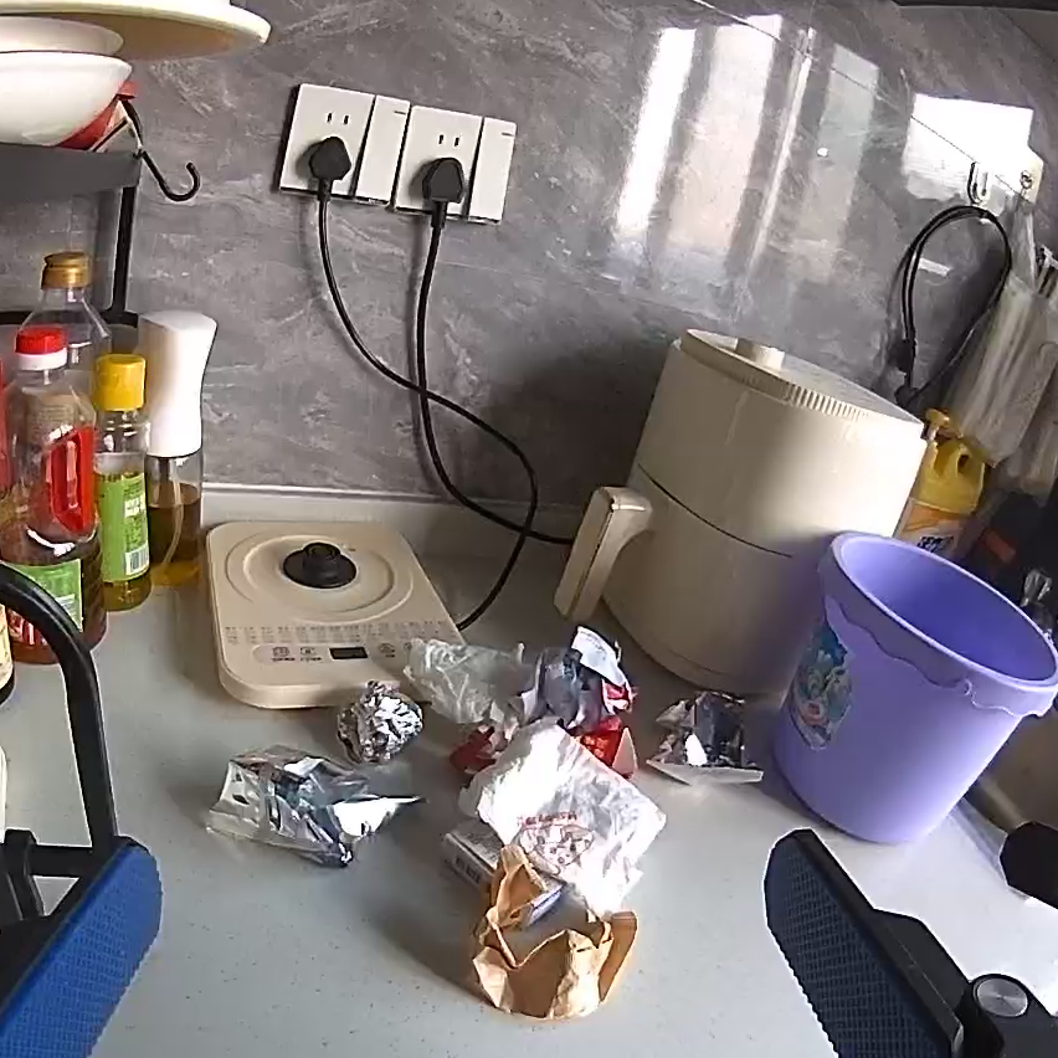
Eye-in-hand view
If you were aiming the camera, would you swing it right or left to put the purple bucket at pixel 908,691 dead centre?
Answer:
right
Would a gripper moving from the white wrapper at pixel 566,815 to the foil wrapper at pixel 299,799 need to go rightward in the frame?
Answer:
no
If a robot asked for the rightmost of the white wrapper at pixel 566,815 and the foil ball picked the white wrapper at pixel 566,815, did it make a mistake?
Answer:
no
